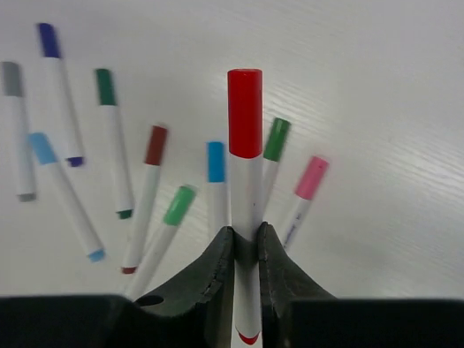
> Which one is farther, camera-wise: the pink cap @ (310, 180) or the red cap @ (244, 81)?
The pink cap is further.
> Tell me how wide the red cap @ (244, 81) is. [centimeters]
1.1 centimeters, roughly.
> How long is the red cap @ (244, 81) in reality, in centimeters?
2.9 centimeters.
